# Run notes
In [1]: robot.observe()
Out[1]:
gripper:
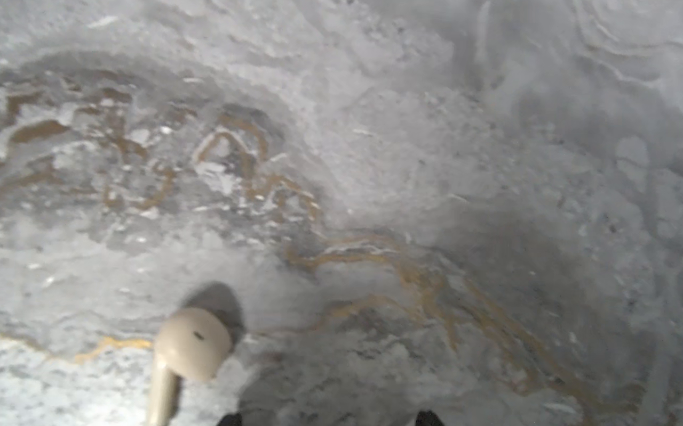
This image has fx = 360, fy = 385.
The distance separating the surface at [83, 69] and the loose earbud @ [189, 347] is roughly 77 mm.
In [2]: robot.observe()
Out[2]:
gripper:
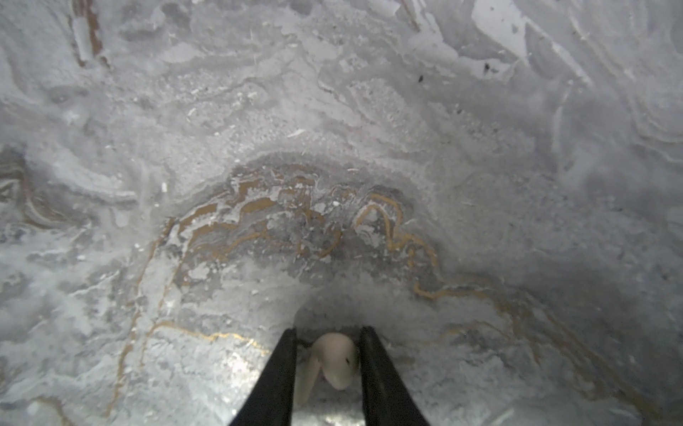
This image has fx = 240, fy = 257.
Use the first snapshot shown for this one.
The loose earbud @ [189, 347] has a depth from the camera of 92 mm.
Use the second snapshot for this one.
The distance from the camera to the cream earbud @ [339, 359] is 91 mm.
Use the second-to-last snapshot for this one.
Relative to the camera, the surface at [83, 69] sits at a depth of 99 mm.
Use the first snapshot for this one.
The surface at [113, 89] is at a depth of 99 mm.
